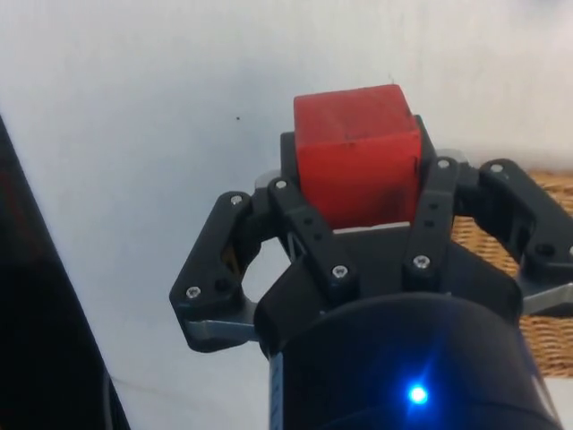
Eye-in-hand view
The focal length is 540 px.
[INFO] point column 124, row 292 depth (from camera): 52 cm.
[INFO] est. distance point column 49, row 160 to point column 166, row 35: 15 cm.
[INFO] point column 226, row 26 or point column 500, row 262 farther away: Point column 500, row 262.
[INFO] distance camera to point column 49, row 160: 44 cm.
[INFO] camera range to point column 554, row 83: 38 cm.
